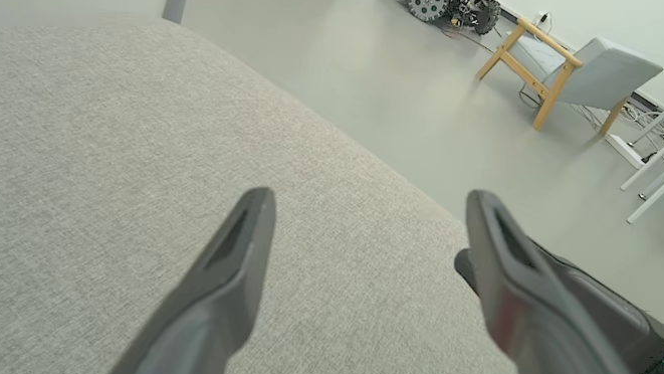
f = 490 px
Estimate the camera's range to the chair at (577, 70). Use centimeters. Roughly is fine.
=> 186 centimeters
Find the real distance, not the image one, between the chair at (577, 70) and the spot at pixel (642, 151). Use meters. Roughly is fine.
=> 0.86 meters
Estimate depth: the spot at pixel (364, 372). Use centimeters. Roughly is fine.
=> 27 centimeters
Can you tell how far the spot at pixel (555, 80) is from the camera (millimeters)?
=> 1924 millimeters
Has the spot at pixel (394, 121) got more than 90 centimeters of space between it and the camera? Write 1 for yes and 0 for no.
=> 1
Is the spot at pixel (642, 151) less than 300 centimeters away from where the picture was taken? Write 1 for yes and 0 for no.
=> 1
